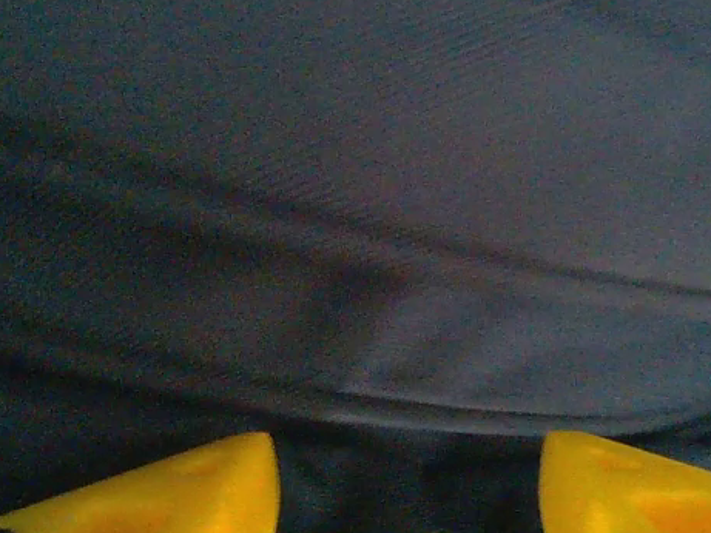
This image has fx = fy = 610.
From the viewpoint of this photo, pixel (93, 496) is 7 cm away.
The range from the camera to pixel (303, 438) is 9 cm.
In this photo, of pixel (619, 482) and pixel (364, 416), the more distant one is pixel (364, 416).
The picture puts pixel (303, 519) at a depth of 9 cm.
